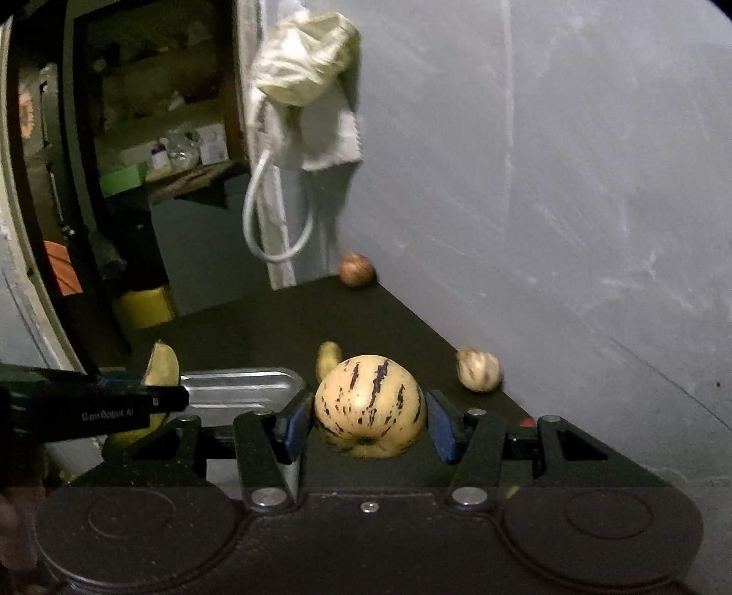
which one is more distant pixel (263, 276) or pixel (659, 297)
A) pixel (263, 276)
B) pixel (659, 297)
A
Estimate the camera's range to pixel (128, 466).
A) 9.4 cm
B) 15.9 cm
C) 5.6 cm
C
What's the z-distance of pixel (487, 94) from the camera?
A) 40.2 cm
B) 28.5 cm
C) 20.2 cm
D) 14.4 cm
B
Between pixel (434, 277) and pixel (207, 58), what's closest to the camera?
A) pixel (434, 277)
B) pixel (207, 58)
A
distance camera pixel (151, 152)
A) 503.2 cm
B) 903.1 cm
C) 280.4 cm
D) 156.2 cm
D
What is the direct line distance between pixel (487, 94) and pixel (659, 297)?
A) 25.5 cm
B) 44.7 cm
A
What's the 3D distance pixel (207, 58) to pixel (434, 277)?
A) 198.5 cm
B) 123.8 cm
A
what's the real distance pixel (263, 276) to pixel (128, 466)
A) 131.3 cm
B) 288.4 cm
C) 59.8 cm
A
